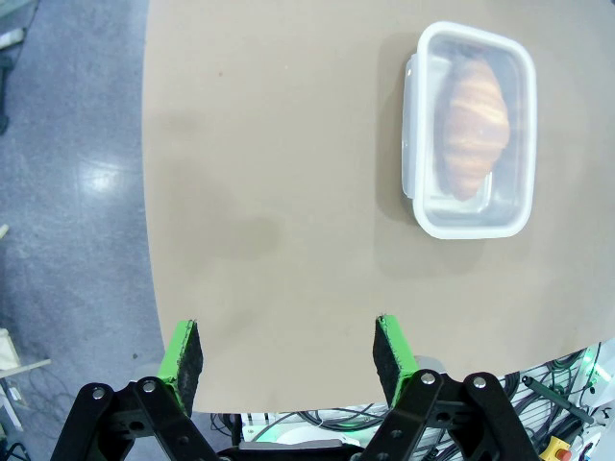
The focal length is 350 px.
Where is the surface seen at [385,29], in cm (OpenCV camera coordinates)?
(7.7, -20.2, 29.6)

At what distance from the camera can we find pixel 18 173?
101.6 cm

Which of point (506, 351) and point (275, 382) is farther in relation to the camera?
point (506, 351)

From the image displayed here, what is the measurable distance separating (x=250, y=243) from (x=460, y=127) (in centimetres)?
24.7

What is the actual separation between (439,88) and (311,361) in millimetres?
324

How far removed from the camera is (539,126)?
340 millimetres

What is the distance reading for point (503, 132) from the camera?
1.052 feet

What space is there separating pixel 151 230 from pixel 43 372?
1.57 meters

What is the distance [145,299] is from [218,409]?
3.150 ft

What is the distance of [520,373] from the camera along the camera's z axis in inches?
23.15

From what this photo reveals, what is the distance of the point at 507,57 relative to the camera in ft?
1.03

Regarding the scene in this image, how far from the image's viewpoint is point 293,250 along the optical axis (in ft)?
1.12

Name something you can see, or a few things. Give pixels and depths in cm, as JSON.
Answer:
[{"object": "lidded container", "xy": [470, 130], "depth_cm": 33.1}]

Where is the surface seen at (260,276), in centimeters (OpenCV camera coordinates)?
(-4.6, 4.1, 34.3)

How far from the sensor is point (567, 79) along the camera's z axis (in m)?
0.33

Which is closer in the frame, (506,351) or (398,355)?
(398,355)

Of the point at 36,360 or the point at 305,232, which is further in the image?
the point at 36,360

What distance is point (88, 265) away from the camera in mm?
1141
